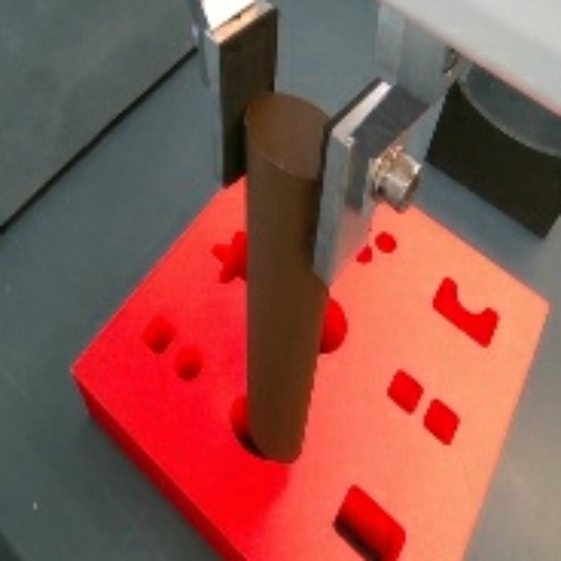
Which of pixel column 59, row 370 and pixel column 138, row 141 is the camera farther from?
[1] pixel column 138, row 141
[2] pixel column 59, row 370
1
Would you say pixel column 413, row 434 or pixel column 556, row 135 is farther from the camera?
[1] pixel column 556, row 135
[2] pixel column 413, row 434
1
Depth order question: does pixel column 303, row 349 come after pixel column 202, row 178 going away from the camera?
[1] Yes
[2] No
2
What's the range from the camera to pixel column 71, row 32?
[1] 0.059m
[2] 0.113m
[3] 0.216m
[4] 0.414m
4
